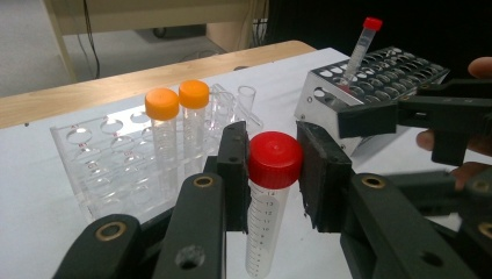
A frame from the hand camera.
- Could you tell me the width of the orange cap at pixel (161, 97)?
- 1.9 centimetres.
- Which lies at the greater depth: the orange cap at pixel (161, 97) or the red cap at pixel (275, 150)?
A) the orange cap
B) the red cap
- A
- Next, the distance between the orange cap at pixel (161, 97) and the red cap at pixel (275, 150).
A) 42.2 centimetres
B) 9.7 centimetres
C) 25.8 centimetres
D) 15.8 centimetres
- B
